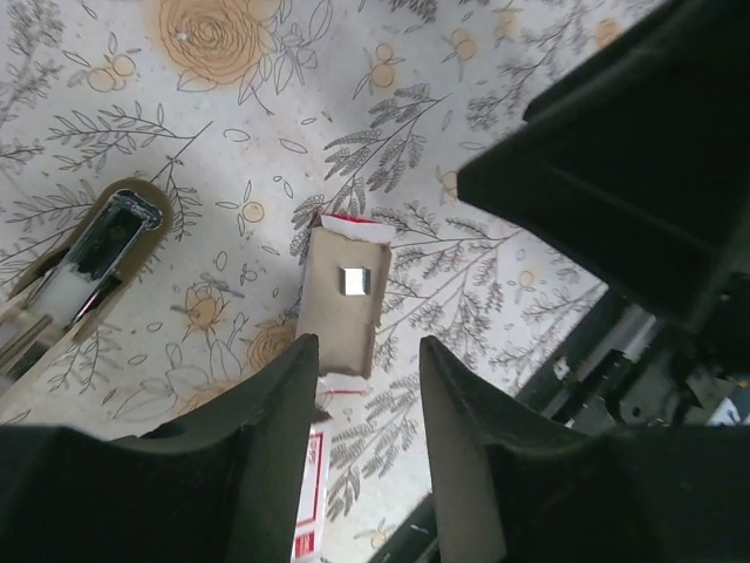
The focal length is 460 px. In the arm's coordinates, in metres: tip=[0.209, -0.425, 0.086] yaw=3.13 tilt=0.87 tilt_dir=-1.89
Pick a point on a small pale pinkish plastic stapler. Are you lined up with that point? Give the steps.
Small pale pinkish plastic stapler: at (103, 239)
Spot straight below the gripper: (318, 318)
Gap right in the picture: about -0.086 m
Gap up in the picture: about 0.034 m
Picture right, in the arm's axes = (cos(yaw), sin(yaw)) = (cos(3.13), sin(3.13)) = (-1.000, 0.012)
Picture up, in the arm's axes = (-sin(yaw), cos(yaw)) = (-0.012, -1.000)
Move = gap right * picture right + gap up * picture up = -0.086 * (-1.000, 0.012) + 0.034 * (-0.012, -1.000) = (0.086, -0.035) m
Target = tip + move = (0.209, -0.425) + (0.086, -0.035) = (0.295, -0.460) m
Length of the move = sqrt(0.086^2 + (-0.035)^2) = 0.093 m
Lined up (within 0.02 m)? 0.093 >= 0.02, so no
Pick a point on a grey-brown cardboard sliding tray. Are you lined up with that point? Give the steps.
Grey-brown cardboard sliding tray: at (343, 316)
Spot straight below the gripper: (318, 318)
Gap right in the picture: about 0.012 m
Gap up in the picture: about 0.000 m
Picture right, in the arm's axes = (cos(yaw), sin(yaw)) = (cos(3.13), sin(3.13)) = (-1.000, 0.012)
Picture up, in the arm's axes = (-sin(yaw), cos(yaw)) = (-0.012, -1.000)
Move = gap right * picture right + gap up * picture up = 0.012 * (-1.000, 0.012) + 0.000 * (-0.012, -1.000) = (-0.012, 0.000) m
Target = tip + move = (0.209, -0.425) + (-0.012, 0.000) = (0.197, -0.425) m
Length of the move = sqrt((-0.012)^2 + 0.000^2) = 0.012 m
Lined up (within 0.02 m)? 0.012 < 0.02, so yes
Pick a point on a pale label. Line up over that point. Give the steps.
Pale label: at (308, 507)
Spot straight below the gripper: (318, 318)
Gap right in the picture: about -0.008 m
Gap up in the picture: about -0.085 m
Picture right, in the arm's axes = (cos(yaw), sin(yaw)) = (cos(3.13), sin(3.13)) = (-1.000, 0.012)
Picture up, in the arm's axes = (-sin(yaw), cos(yaw)) = (-0.012, -1.000)
Move = gap right * picture right + gap up * picture up = -0.008 * (-1.000, 0.012) + (-0.085) * (-0.012, -1.000) = (0.009, 0.085) m
Target = tip + move = (0.209, -0.425) + (0.009, 0.085) = (0.218, -0.340) m
Length of the move = sqrt(0.009^2 + 0.085^2) = 0.085 m
Already lined up (within 0.02 m)? 0.085 >= 0.02, so no
